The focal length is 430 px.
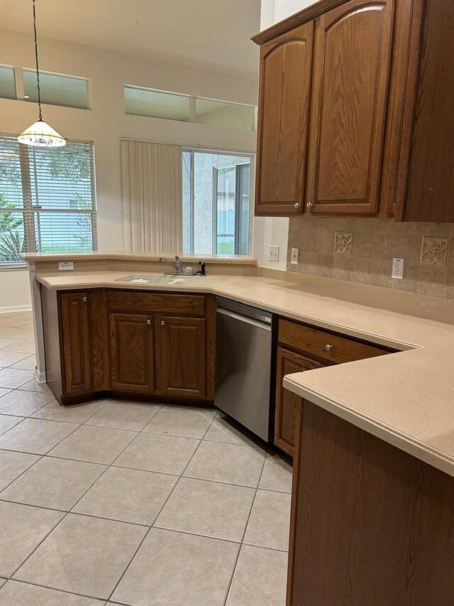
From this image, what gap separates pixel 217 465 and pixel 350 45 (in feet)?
7.37

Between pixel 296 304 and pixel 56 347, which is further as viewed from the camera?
pixel 56 347

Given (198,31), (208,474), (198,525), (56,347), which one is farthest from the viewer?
(198,31)

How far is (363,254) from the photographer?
2.49 meters

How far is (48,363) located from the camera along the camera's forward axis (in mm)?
3406

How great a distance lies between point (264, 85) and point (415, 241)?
51.9 inches

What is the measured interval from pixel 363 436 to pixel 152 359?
2122 millimetres

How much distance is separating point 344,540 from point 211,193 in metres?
6.47

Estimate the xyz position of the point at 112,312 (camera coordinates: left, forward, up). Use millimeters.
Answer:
(794, 3000, -64)

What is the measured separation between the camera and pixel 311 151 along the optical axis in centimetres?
236

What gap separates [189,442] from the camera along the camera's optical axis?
2.63 m

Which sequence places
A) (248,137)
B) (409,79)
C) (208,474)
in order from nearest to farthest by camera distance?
(409,79)
(208,474)
(248,137)

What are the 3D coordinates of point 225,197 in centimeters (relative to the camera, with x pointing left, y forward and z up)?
(3, 729, 178)

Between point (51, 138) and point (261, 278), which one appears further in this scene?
point (51, 138)

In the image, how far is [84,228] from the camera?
6145 mm

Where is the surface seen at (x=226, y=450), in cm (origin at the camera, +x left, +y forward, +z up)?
(0, 254, -87)

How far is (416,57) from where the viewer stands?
160 cm

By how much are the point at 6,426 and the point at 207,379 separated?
134 cm

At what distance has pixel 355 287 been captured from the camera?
2539 millimetres

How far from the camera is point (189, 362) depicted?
117 inches

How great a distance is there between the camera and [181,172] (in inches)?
257

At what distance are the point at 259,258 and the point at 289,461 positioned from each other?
5.07ft

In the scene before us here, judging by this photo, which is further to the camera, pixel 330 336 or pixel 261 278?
pixel 261 278
